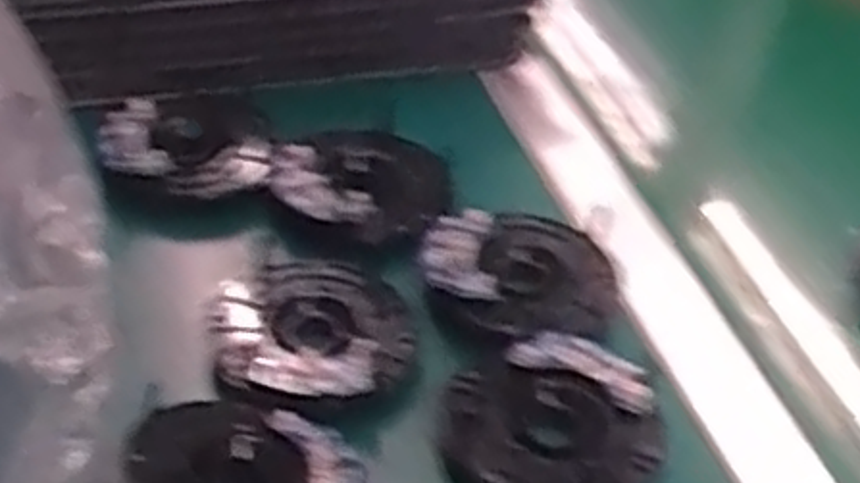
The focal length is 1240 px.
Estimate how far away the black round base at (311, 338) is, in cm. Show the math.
Edge pixels: (207, 338), (418, 338)
Actual size ≈ 10.2 cm
Size in pixels = 418 − 207 = 211 px
Depth = focal length × actual size / size in pixels = 1240 × 10.2 / 211 = 59.9 cm
